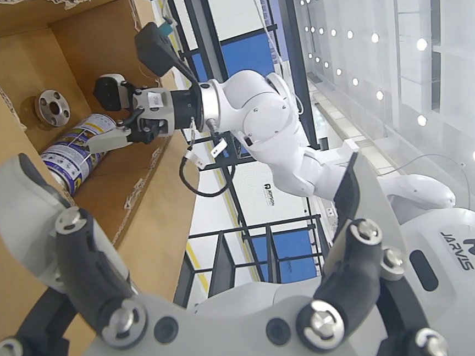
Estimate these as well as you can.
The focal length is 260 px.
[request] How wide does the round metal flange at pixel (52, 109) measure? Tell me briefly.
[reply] Approximately 5.3 cm.
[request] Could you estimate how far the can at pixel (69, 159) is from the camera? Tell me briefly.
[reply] About 34.1 cm.
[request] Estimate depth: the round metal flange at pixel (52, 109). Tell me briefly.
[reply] About 38.4 cm.
